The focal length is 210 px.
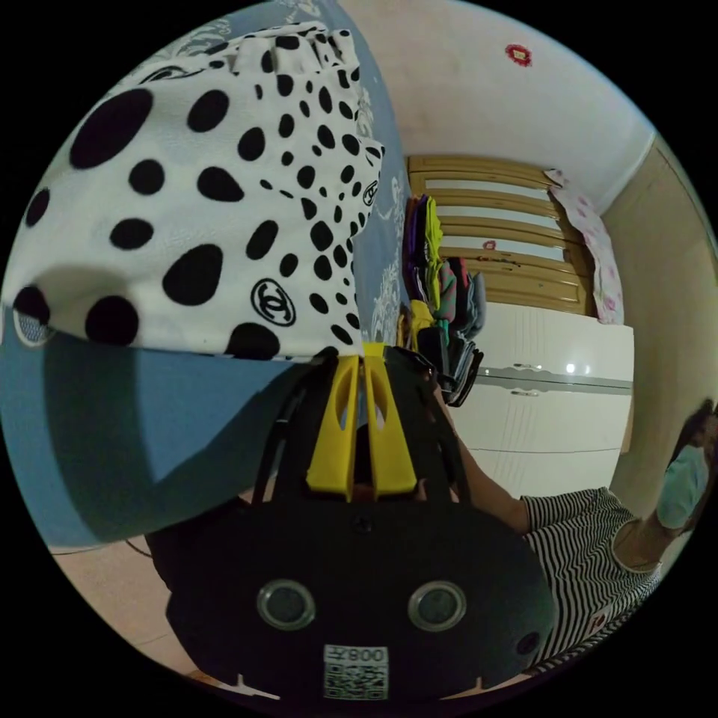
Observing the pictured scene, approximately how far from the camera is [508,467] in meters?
1.176

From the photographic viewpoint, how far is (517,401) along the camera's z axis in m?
1.187

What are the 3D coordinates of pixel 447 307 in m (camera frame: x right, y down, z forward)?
(0.408, -0.281, 0.951)

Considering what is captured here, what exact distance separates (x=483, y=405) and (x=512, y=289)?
860 mm

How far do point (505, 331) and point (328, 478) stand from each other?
1.553 meters

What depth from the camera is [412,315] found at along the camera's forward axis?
0.620m

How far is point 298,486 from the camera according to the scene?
0.061 metres

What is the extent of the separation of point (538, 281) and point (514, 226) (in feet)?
1.572

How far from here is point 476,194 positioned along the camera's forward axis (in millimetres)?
1203

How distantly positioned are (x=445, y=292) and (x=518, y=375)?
794 millimetres

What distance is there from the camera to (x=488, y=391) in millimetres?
1264

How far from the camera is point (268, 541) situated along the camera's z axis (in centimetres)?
4.0

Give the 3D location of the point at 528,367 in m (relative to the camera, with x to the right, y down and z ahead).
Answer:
(1.115, 0.018, 1.164)

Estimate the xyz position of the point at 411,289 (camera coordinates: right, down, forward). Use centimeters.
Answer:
(17.2, -26.9, 70.8)

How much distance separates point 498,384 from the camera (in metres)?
1.240

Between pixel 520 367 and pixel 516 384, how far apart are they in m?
0.120

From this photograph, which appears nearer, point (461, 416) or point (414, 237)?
point (414, 237)

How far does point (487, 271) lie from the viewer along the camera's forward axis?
1.287m

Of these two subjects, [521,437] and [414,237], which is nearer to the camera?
[414,237]

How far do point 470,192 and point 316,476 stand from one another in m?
2.026
